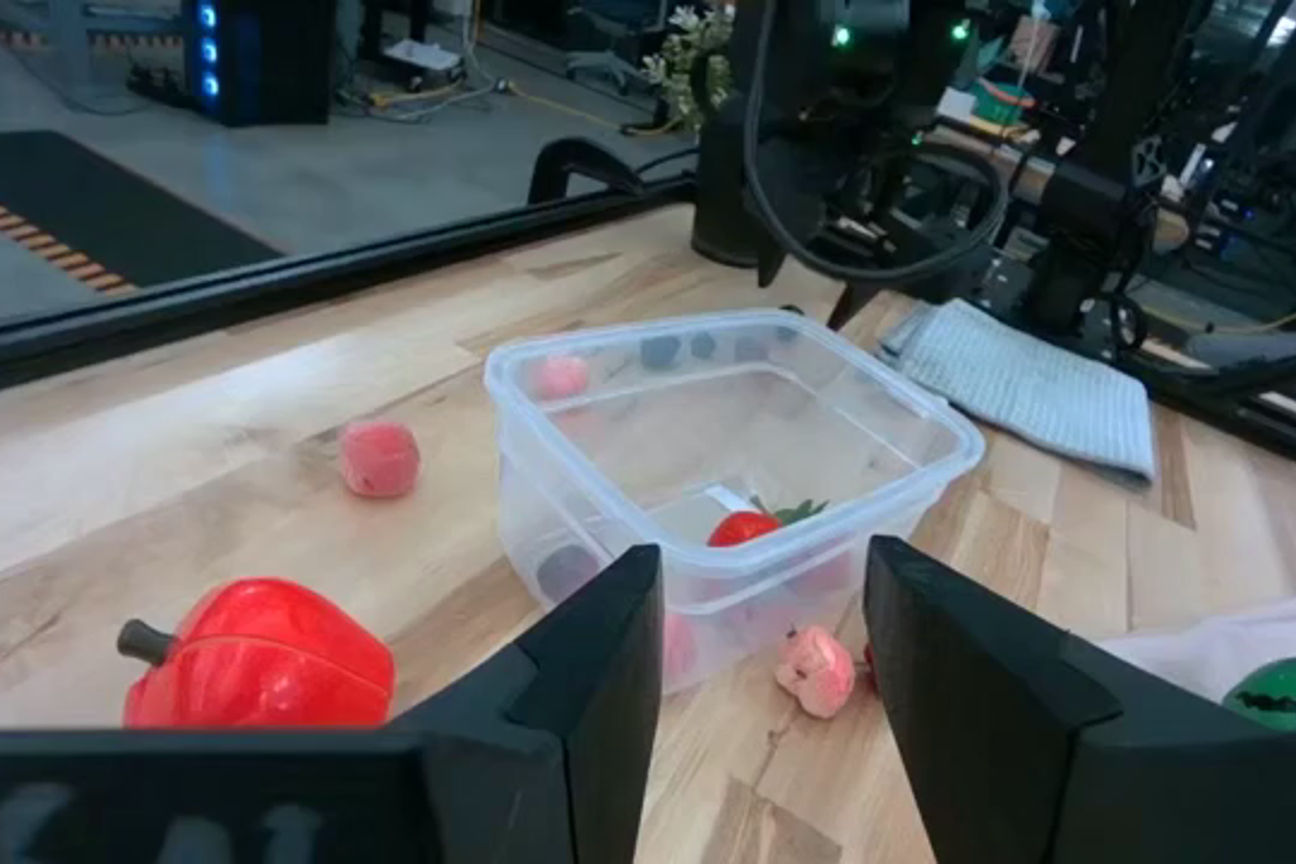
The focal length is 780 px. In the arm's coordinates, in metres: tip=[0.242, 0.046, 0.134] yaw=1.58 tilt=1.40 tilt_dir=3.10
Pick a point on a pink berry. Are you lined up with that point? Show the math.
Pink berry: pixel (380, 454)
Spot straight below the gripper: below the picture
Error right in the picture ≈ -0.100 m
Error up in the picture ≈ 0.172 m
Picture right, in the arm's axes = (cos(yaw), sin(yaw)) = (cos(1.58), sin(1.58)) = (-0.009, 1.000)
Picture up, in the arm's axes = (-sin(yaw), cos(yaw)) = (-1.000, -0.009)
Move = error right × picture right + error up × picture up = -0.100 × (-0.009, 1.000) + 0.172 × (-1.000, -0.009) = (-0.171, -0.102) m
Target = tip + move = (0.242, 0.046) + (-0.171, -0.102) = (0.071, -0.056) m
Distance to move = √((-0.171)² + (-0.102)²) = 0.199 m
Lined up (within 0.02 m)? 0.199 ≥ 0.02, so no
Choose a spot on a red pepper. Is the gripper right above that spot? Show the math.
Red pepper: pixel (267, 661)
Spot straight below the gripper: below the picture
Error right in the picture ≈ -0.087 m
Error up in the picture ≈ 0.047 m
Picture right, in the arm's axes = (cos(yaw), sin(yaw)) = (cos(1.58), sin(1.58)) = (-0.009, 1.000)
Picture up, in the arm's axes = (-sin(yaw), cos(yaw)) = (-1.000, -0.009)
Move = error right × picture right + error up × picture up = -0.087 × (-0.009, 1.000) + 0.047 × (-1.000, -0.009) = (-0.046, -0.087) m
Target = tip + move = (0.242, 0.046) + (-0.046, -0.087) = (0.196, -0.041) m
Distance to move = √((-0.046)² + (-0.087)²) = 0.098 m
Lined up (within 0.02 m)? 0.098 ≥ 0.02, so no
